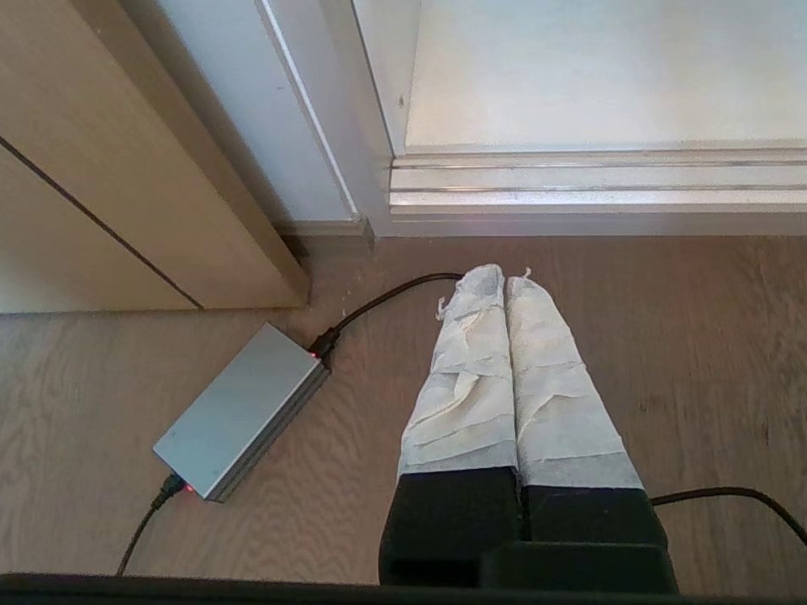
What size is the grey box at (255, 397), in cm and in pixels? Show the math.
Physical size ≈ 20.5 cm
Opposite edges: (184, 478), (301, 347)
Apparent size = √((301 − 184)² + (478 − 347)²) = 176 px
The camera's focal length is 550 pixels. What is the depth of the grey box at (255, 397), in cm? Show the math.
Distance from the camera = focal length × physical size / apparent size = 550 × 20.5 / 176 = 64.1 cm
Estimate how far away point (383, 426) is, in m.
0.710
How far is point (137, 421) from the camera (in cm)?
74.8
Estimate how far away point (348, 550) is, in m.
0.647
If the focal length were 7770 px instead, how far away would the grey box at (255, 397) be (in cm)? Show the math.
Distance from the camera = focal length × physical size / apparent size = 7770 × 20.5 / 176 = 905.0 cm
